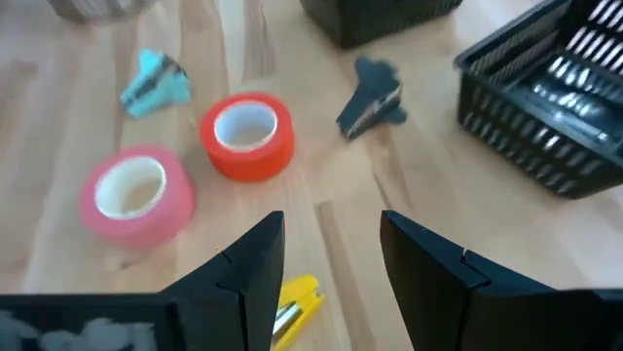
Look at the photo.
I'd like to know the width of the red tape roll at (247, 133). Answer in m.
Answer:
0.059
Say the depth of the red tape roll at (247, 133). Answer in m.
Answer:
0.236
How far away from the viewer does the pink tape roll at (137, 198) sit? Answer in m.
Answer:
0.212
